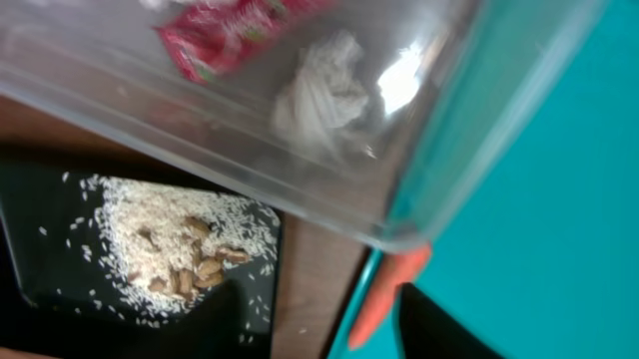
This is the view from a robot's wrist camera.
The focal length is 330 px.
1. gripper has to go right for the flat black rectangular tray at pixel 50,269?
no
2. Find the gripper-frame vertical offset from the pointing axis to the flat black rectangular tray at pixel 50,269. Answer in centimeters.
down 13.5 centimeters
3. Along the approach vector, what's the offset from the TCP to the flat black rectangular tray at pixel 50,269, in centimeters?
16.0 centimeters
